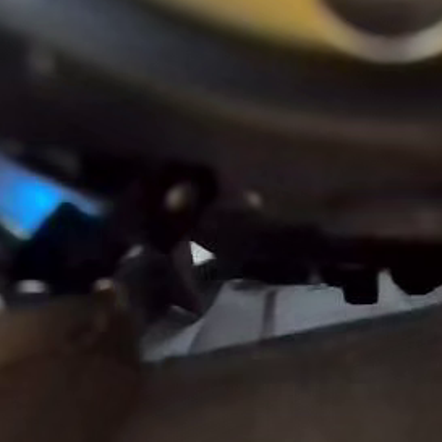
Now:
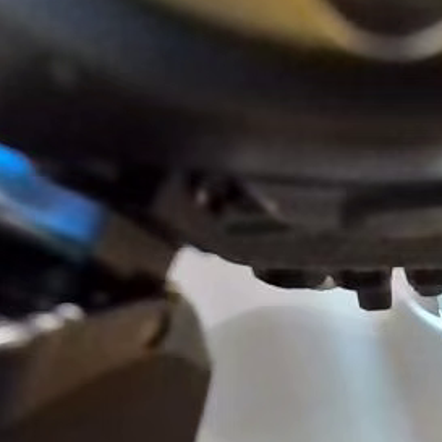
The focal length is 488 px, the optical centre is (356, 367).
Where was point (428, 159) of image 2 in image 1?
moved
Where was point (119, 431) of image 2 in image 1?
on the gripper
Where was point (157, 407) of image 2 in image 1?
on the gripper
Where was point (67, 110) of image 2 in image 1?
on the gripper
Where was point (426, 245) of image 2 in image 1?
on the gripper
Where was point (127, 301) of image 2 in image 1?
on the gripper
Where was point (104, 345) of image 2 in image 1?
on the gripper
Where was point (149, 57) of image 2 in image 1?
on the gripper
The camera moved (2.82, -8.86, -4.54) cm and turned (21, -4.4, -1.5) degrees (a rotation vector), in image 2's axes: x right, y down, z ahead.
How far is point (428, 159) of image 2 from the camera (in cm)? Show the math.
Same point in image 1: it moved, so can't triangulate
Depth ~ 5.5 cm
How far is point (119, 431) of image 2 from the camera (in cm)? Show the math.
Same point in image 1: it moves with the camera, so can't triangulate
Depth ~ 6.6 cm
